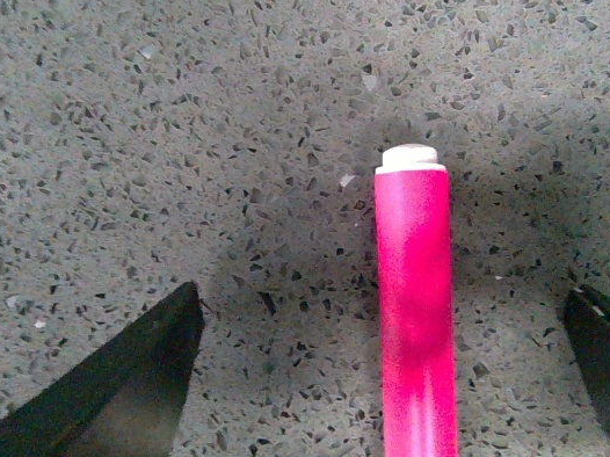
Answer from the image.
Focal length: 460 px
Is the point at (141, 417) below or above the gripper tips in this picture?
The point at (141, 417) appears below the gripper tips in the picture.
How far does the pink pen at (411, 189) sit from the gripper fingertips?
0.026 m in a straight line.
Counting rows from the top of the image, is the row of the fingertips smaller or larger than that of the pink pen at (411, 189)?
The row number is larger for the fingertips.
